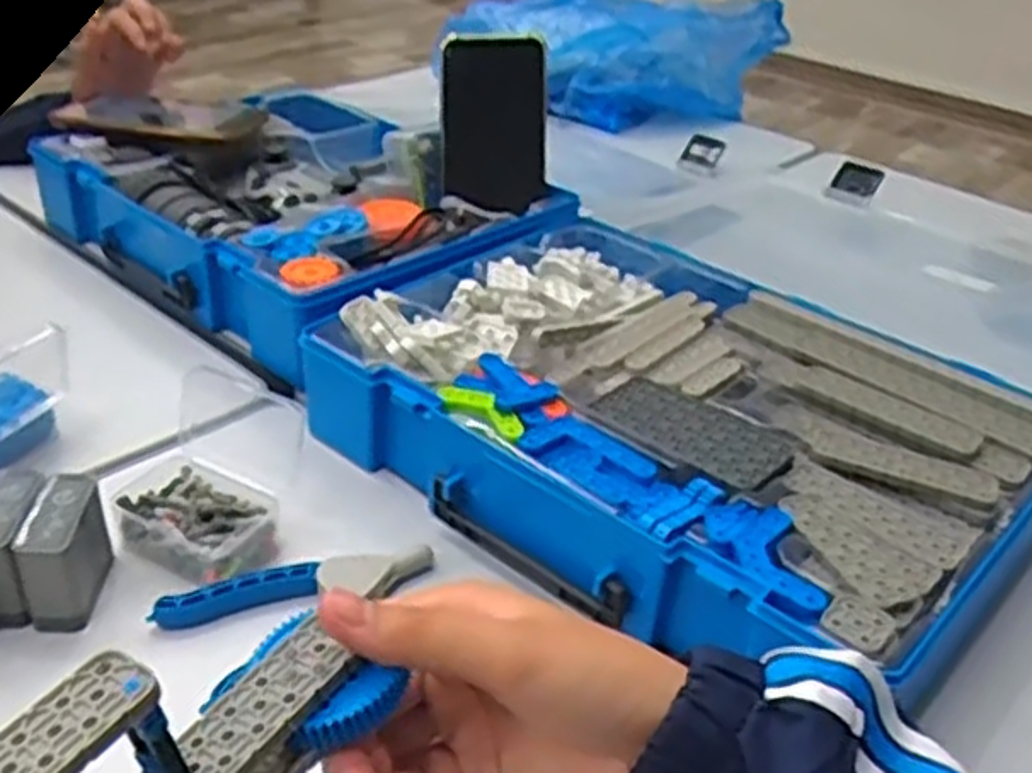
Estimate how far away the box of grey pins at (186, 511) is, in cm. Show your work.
Edges: (116, 518), (277, 518)
Actual size ≈ 8.2 cm
Size in the image = 277 - 116 = 161 px
Focal length ≈ 1060 px
Distance = focal length * actual size / size in the image = 1060 * 8.2 / 161 = 54.0 cm
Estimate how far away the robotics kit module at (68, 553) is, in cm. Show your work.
Edges: (48, 479), (81, 629)
Actual size ≈ 7.1 cm
Size in the image = sqrt((81 - 48)^2 + (629 - 479)^2) = 154 px
Distance = focal length * actual size / size in the image = 1060 * 7.1 / 154 = 48.9 cm
